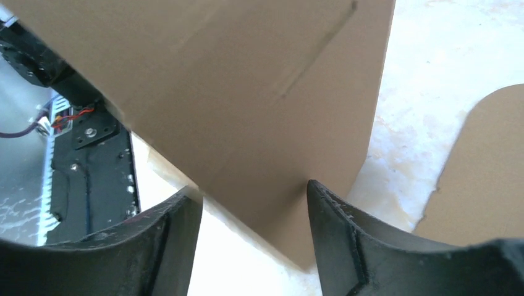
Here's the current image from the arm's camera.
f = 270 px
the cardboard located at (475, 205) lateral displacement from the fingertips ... 7.8 inches to the right
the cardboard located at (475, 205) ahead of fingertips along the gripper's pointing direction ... 1.4 inches
